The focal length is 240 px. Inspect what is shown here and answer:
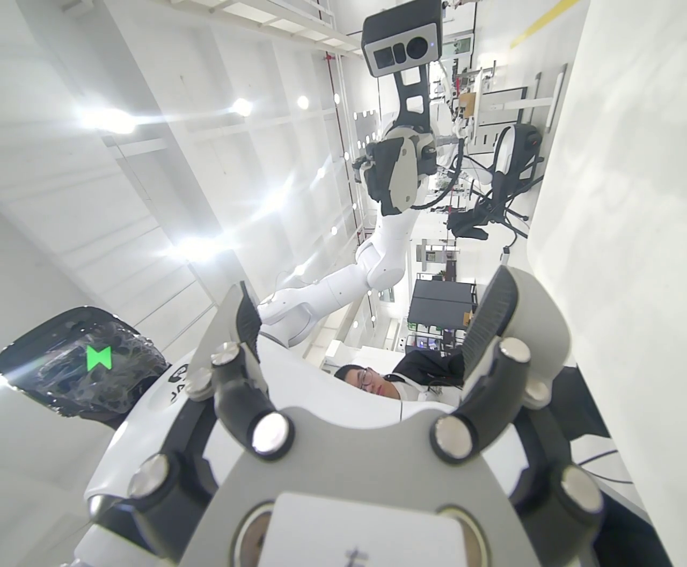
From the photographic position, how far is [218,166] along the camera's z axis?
3.86 meters

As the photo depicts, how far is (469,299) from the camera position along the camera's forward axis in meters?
4.99

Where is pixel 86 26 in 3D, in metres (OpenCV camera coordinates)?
(-3.305, -2.839, 2.780)

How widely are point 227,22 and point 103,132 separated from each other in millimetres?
2624

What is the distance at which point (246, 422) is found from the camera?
2.40 inches

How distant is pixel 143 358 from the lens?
0.47m

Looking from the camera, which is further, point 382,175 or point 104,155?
point 104,155

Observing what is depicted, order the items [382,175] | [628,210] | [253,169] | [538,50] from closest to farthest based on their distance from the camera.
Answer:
[382,175] < [628,210] < [538,50] < [253,169]

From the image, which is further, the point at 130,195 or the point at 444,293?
the point at 444,293

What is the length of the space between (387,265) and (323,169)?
18.669 ft

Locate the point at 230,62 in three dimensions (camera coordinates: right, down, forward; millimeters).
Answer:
(-2207, -3342, 3949)

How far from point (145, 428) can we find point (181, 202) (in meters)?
4.30

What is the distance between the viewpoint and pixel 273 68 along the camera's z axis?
4.52 meters

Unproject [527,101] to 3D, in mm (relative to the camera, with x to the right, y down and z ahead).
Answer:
(1464, -1466, 2141)

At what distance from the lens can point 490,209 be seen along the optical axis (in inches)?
92.09

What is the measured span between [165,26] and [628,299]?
5332 millimetres

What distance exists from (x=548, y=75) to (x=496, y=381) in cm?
335.7

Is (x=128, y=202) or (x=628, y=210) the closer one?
(x=628, y=210)

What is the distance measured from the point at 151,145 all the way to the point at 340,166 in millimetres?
3785

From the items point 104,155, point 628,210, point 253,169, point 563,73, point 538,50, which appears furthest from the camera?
point 253,169

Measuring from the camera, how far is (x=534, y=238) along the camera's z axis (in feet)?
1.52

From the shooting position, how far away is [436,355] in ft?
3.45

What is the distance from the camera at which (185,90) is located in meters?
3.48
